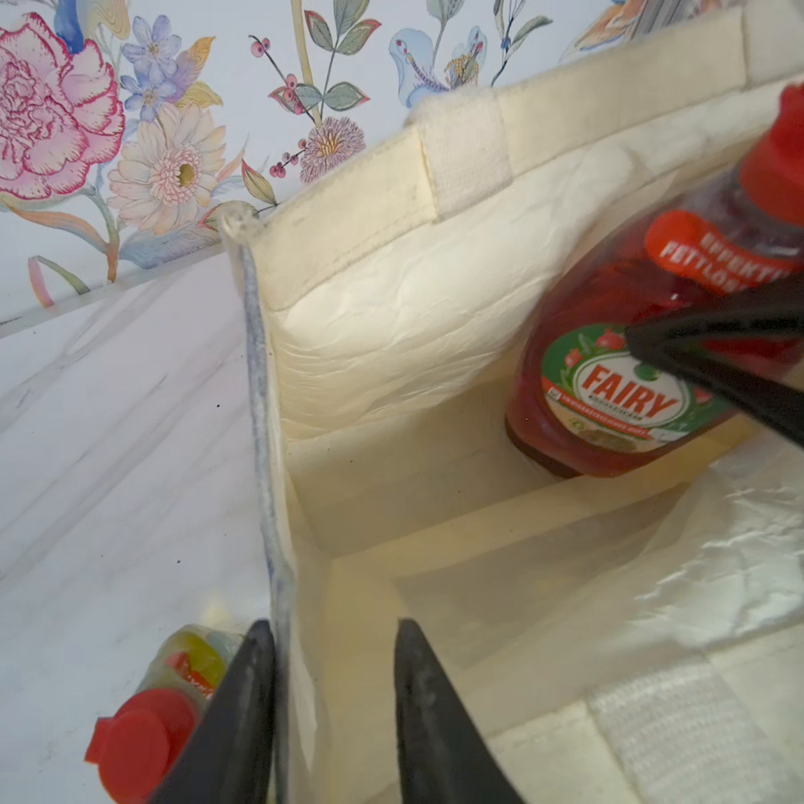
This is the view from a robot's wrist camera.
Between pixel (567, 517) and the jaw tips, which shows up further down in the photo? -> the jaw tips
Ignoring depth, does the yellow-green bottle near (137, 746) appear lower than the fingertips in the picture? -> yes
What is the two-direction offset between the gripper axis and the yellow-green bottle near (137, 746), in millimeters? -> left: 59, down: 59
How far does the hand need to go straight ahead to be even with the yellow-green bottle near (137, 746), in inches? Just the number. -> 0.5
